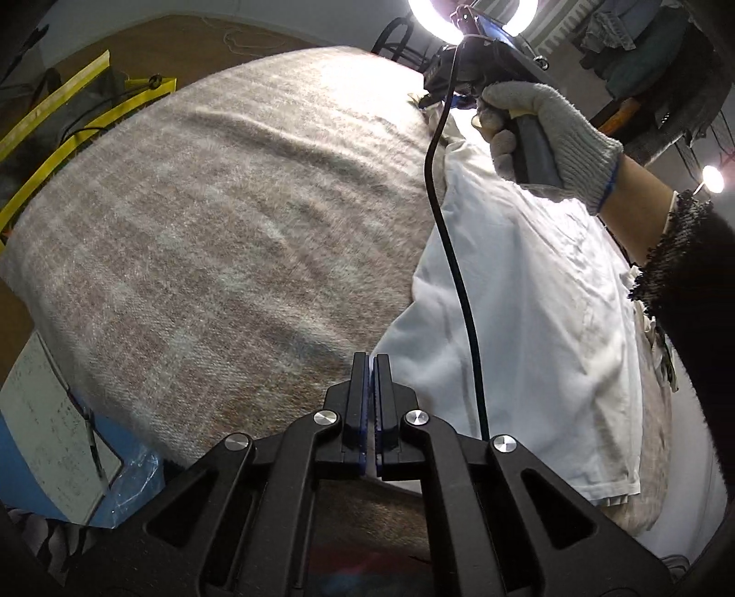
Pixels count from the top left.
**Who's farther from the camera here, the point at column 461, row 460 or the point at column 339, row 262?**
the point at column 339, row 262

**How far away from the viewer does the point at column 553, row 340 sit? Roughly is fine.**
about 18 centimeters

**Q: distance between the point at column 339, row 262 and the point at column 126, row 259? Roughly is fine.**
about 12 centimeters

**I'd like the distance from the camera to the point at column 376, row 230. Roughly is fine.**
about 17 centimeters

**Say which is nearer to the lens: the point at column 402, row 241 or the point at column 438, row 81.**
the point at column 402, row 241

